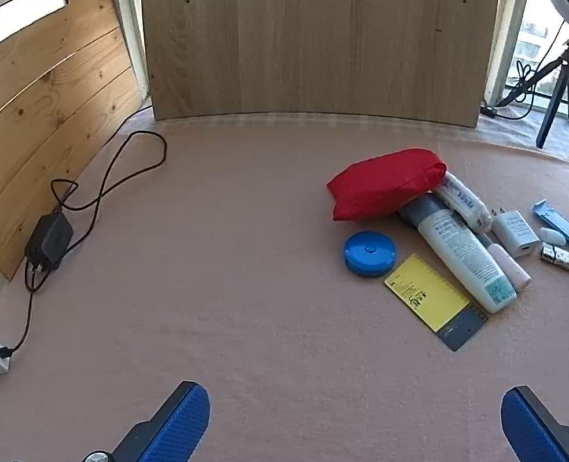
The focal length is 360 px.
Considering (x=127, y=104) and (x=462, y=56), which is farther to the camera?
(x=127, y=104)

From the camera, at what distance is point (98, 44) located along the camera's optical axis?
0.51 meters

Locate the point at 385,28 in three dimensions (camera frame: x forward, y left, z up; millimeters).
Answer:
(446, -128, 301)

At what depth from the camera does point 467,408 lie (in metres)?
0.22

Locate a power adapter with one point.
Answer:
[48, 239]

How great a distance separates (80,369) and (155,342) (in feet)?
0.30

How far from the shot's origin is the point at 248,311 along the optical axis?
313 millimetres

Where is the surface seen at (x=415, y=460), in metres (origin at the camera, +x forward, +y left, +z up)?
(0.204, -0.089, -0.164)

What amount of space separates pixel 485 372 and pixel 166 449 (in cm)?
26.2

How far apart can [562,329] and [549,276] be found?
2.58 inches

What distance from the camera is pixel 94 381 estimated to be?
279mm

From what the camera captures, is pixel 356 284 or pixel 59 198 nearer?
pixel 356 284

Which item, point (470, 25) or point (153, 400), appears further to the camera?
point (470, 25)

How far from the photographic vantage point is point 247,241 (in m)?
0.37

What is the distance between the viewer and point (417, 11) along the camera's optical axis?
41.8 centimetres

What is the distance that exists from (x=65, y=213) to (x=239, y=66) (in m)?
0.34

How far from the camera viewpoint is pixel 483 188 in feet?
1.29

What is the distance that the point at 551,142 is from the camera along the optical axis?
0.47 meters
